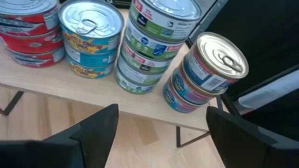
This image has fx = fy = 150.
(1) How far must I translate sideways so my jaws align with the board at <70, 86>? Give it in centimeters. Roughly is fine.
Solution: left by 14
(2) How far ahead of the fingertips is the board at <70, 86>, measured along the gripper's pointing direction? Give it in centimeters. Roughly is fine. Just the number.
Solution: 13
